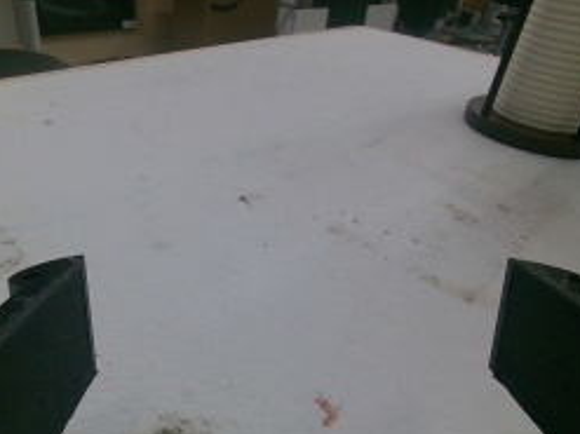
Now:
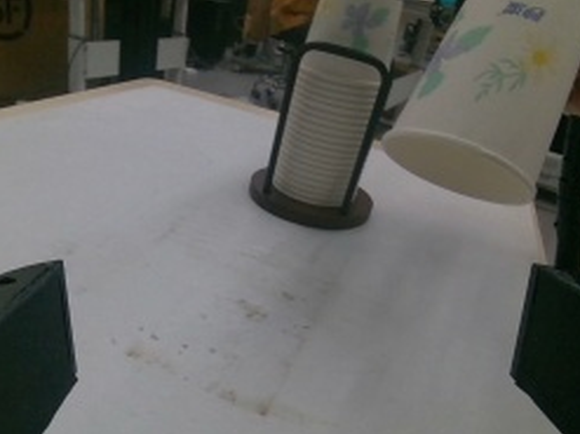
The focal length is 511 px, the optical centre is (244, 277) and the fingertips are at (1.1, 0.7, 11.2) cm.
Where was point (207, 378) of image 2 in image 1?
[409, 262]
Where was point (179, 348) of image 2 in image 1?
[381, 234]
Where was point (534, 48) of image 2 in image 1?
out of view
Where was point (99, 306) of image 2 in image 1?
[303, 189]
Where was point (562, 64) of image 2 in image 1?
out of view
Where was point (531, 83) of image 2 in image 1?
out of view
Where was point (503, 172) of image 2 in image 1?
out of view
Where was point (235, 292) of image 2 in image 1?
[444, 197]
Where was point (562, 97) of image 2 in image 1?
out of view
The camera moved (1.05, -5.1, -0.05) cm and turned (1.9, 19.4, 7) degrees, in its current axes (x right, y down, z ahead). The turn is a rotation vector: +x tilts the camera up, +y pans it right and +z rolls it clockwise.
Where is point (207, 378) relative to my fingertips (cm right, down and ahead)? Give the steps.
In image 1: (409, 262)
Lens distortion: small
Without the rotation = (409, 262) rotated by (-1.9, -19.4, -7) degrees = (229, 271)
Disparity in y = 271 - 378 = -107 px
Pixels from centre = 271 - 277 = -6 px
Depth = (focal length * move down - pixels from centre * move ahead) / disparity = (511 * (-5.1) - (-6) * (-0.05)) / (-107) = (-2606.1 - 0.3) / (-107) = -2606.4 / (-107) = 24.4 cm
Right of the camera = (x - centre x) * depth / focal length = (207 - 244) * 24.4 / 511 = -1.8 cm
Down from the camera = (y - centre y) * depth / focal length = (378 - 277) * 24.4 / 511 = 4.8 cm
From the fingertips = (right, down, depth) - fingertips = (-1.8, 4.8, 24.4) - (1.1, 0.7, 11.2) = (-2.9, 4.1, 13.2) cm
Between the fingers? no
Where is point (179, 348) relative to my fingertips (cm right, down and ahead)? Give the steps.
In image 1: (381, 234)
Lens distortion: small
Without the rotation = (381, 234) rotated by (-1.9, -19.4, -7) degrees = (200, 247)
Disparity in y = 247 - 348 = -101 px
Pixels from centre = 247 - 277 = -30 px
Depth = (focal length * move down - pixels from centre * move ahead) / disparity = (511 * (-5.1) - (-30) * (-0.05)) / (-101) = (-2606.1 - 1.5) / (-101) = -2607.6 / (-101) = 25.8 cm
Right of the camera = (x - centre x) * depth / focal length = (179 - 244) * 25.8 / 511 = -3.3 cm
Down from the camera = (y - centre y) * depth / focal length = (348 - 277) * 25.8 / 511 = 3.6 cm
From the fingertips = (right, down, depth) - fingertips = (-3.3, 3.6, 25.8) - (1.1, 0.7, 11.2) = (-4.4, 2.9, 14.6) cm
Between the fingers? no
